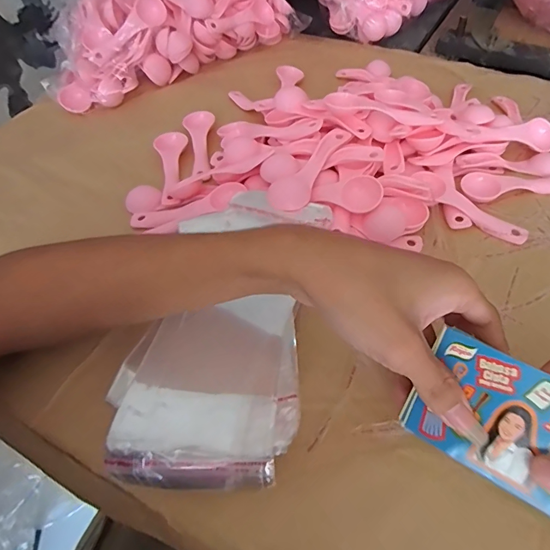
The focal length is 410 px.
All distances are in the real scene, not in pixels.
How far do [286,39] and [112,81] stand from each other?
268 mm

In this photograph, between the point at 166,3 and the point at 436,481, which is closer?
the point at 436,481

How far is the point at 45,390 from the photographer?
0.305 metres

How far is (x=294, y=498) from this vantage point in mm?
249

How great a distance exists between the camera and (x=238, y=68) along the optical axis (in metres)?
0.564

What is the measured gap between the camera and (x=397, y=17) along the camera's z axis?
544 mm

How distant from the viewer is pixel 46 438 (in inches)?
11.60

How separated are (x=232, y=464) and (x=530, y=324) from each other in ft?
0.749

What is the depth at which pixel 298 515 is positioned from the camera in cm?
24.5

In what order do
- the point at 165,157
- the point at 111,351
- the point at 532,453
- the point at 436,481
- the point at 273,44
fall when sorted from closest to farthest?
1. the point at 532,453
2. the point at 436,481
3. the point at 111,351
4. the point at 165,157
5. the point at 273,44

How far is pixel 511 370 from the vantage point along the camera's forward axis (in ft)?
0.664

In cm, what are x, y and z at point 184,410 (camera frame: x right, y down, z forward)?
(-5.0, 7.5, 24.2)

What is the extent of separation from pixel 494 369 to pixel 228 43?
1.817 feet

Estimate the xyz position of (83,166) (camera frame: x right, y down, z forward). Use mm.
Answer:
(-210, -122, 465)

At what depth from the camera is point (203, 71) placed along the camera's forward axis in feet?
1.844

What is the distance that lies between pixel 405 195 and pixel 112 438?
0.280 meters

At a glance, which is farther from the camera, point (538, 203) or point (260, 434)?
point (538, 203)

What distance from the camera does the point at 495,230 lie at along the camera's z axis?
1.104 feet

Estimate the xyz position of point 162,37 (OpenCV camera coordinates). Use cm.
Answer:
(-14.3, -30.6, 51.5)

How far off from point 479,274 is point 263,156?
0.701ft

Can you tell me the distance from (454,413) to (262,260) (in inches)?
4.95

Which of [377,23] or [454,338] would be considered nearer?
[454,338]

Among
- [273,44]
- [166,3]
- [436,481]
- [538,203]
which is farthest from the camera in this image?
[273,44]
